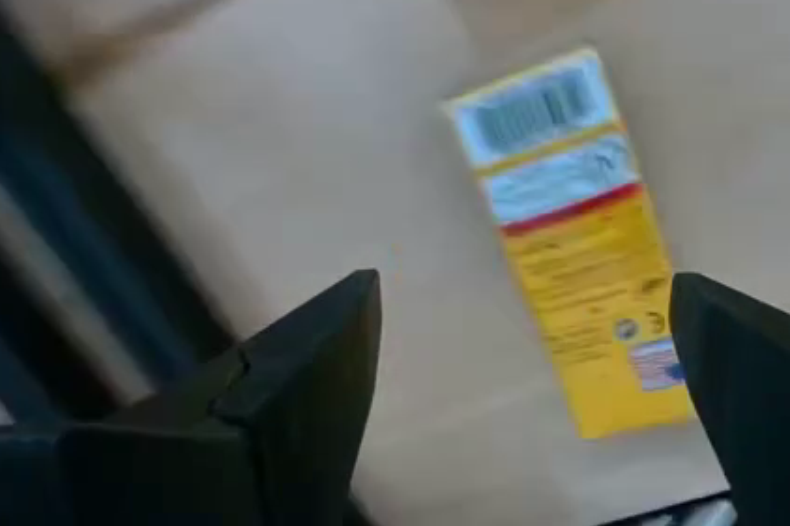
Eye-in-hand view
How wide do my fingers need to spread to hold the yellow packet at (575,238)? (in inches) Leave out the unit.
1.4

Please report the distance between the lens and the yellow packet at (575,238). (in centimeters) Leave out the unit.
13.9

